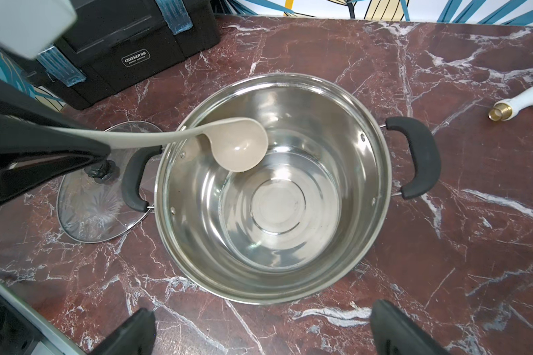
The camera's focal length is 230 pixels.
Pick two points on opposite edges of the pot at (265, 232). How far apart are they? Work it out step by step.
Physical size ≈ 25.3 cm
Opposite edges: (187, 276), (358, 101)
Size in the image = √((358 - 187)² + (276 - 101)²) = 245 px
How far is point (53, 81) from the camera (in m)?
0.478
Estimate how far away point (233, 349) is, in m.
0.291
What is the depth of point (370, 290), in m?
0.286
